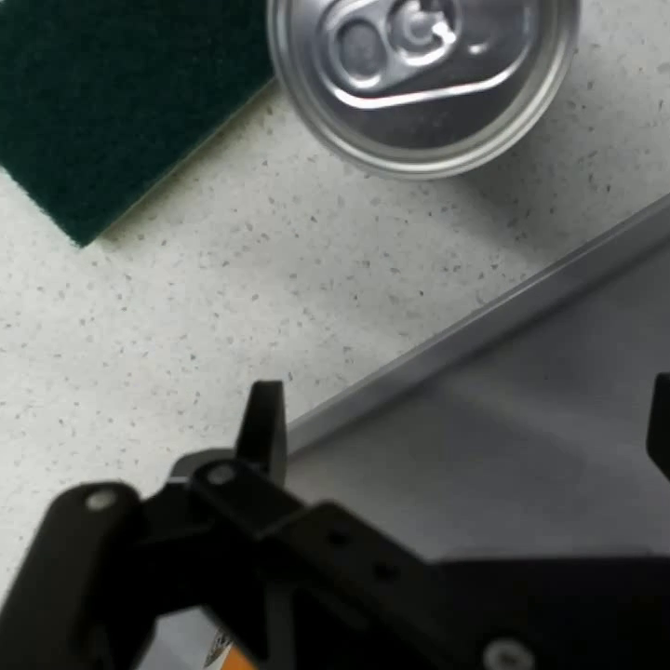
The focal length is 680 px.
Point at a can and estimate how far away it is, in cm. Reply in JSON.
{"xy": [419, 77], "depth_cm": 12.2}
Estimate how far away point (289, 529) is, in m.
0.092
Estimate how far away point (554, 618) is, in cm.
8.2
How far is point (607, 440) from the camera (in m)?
0.262
